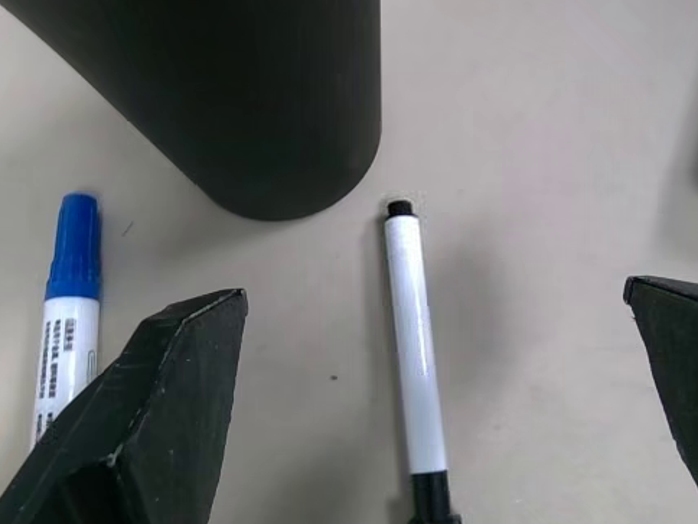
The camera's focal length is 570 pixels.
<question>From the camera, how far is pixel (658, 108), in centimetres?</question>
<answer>around 16.2 centimetres</answer>
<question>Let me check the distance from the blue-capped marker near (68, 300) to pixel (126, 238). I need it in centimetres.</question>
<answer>around 2.6 centimetres</answer>
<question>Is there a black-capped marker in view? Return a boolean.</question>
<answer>true</answer>
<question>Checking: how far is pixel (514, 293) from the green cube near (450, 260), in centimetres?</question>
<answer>no green cube in view</answer>
